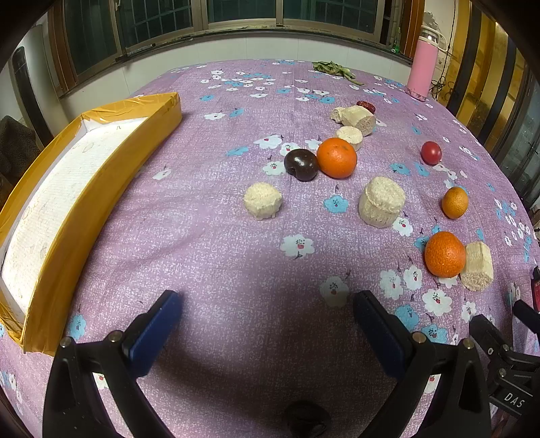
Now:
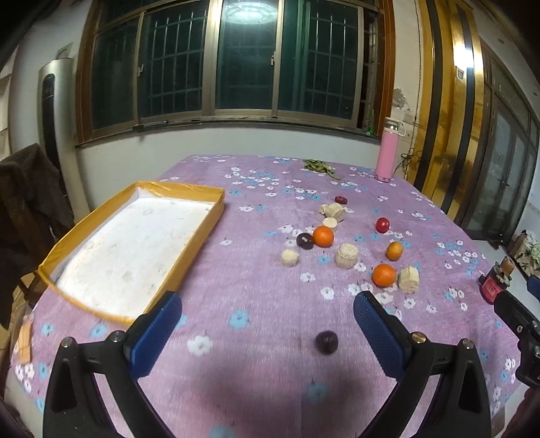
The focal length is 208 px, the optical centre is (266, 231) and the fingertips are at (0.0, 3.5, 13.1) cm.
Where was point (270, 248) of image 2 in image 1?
[232, 178]
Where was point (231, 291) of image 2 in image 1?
[141, 277]
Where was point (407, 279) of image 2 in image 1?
[477, 269]
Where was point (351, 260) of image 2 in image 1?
[391, 215]
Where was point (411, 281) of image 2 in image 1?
[482, 275]
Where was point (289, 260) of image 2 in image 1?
[260, 208]
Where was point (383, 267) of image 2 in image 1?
[447, 239]
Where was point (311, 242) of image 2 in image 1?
[312, 168]
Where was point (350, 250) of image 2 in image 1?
[391, 193]
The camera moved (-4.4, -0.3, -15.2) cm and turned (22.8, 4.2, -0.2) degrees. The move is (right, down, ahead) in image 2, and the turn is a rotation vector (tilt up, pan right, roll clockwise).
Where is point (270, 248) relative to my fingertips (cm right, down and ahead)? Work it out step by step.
Same point in image 1: (232, 178)
Lens distortion: small
With the camera's turn undone = (232, 178) rotated by (-22.8, -4.2, 0.2) degrees = (217, 262)
Shift in x = 217 − 270 = -53 px
Pixels from centre = 217 − 266 = -49 px
Depth = (focal length × move right − pixels from centre × move ahead) ÷ shift = (208 × (-4.4) − (-49) × (-15.2)) ÷ (-53) = (-915.2 − 744.8) ÷ (-53) = -1660 ÷ (-53) = 31.3 cm
Right of the camera = (x − centre x) × depth ÷ focal length = (270 − 266) × 31.3 ÷ 208 = 0.6 cm
Down from the camera = (y − centre y) × depth ÷ focal length = (248 − 231) × 31.3 ÷ 208 = 2.6 cm
Offset = (right, down, depth) − fingertips = (0.6, 2.6, 31.3) − (0.0, 3.5, 13.1) = (0.6, -0.9, 18.2) cm
Between the fingers? no
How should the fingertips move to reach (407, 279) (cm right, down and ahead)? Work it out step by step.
Same point in image 1: (477, 269)
Lens distortion: noticeable, but triangulation still works here
With the camera's turn undone = (477, 269) rotated by (-22.8, -4.2, 0.2) degrees = (479, 361)
Shift in y = 361 − 279 = 82 px
Pixels from centre = 361 − 231 = 130 px
Depth = (focal length × move down − pixels from centre × move ahead) ÷ shift = (208 × (-0.3) − 130 × (-15.2)) ÷ 82 = (-62.4 − (-1976)) ÷ 82 = 1913.6 ÷ 82 = 23.3 cm
Right of the camera ≈ 19.4 cm
Down from the camera ≈ 6.6 cm
Offset = (right, down, depth) − fingertips = (19.4, 6.6, 23.3) − (0.0, 3.5, 13.1) = (19.4, 3.1, 10.2) cm
Between the fingers? no
